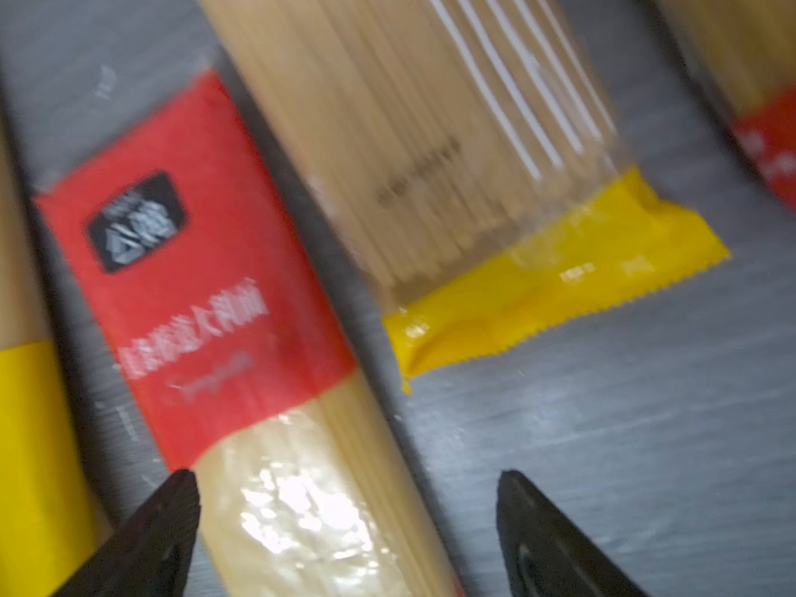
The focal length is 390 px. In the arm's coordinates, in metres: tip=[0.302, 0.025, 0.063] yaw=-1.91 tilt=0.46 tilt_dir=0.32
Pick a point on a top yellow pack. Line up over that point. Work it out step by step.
Top yellow pack: pixel (391, 28)
Going straight down, the gripper lands at: (380, 402)
Error right in the picture ≈ 0.006 m
Error up in the picture ≈ 0.109 m
Picture right, in the arm's axes = (cos(yaw), sin(yaw)) = (cos(-1.91), sin(-1.91)) = (-0.333, -0.943)
Picture up, in the arm's axes = (-sin(yaw), cos(yaw)) = (0.943, -0.333)
Move = error right · picture right + error up · picture up = 0.006 · (-0.333, -0.943) + 0.109 · (0.943, -0.333) = (0.101, -0.042) m
Goal = tip + move = (0.302, 0.025) + (0.101, -0.042) = (0.403, -0.017) m
Length of the move = √(0.101² + (-0.042)²) = 0.109 m
Lined up before the move (within 0.02 m)? 0.109 ≥ 0.02, so no
